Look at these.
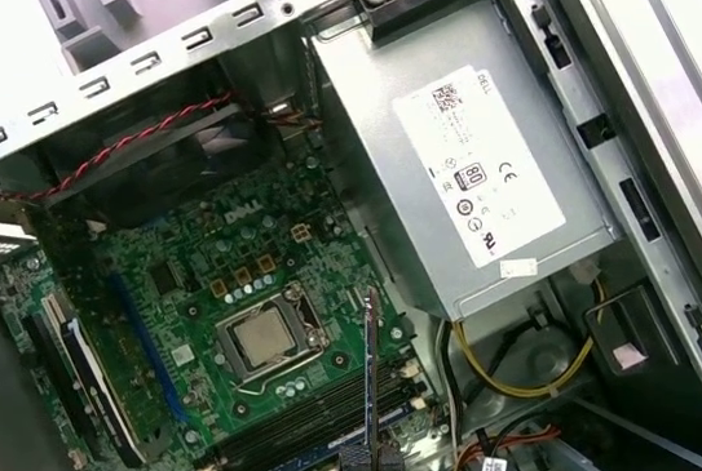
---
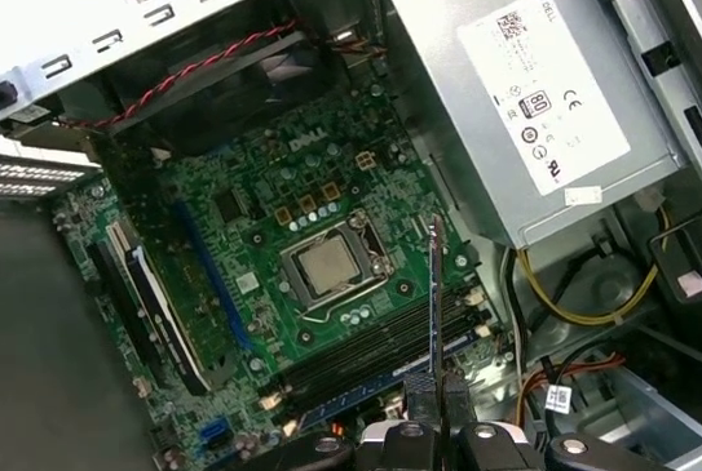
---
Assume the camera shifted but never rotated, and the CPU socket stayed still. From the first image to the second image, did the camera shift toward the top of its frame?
No
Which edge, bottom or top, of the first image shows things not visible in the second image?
Top
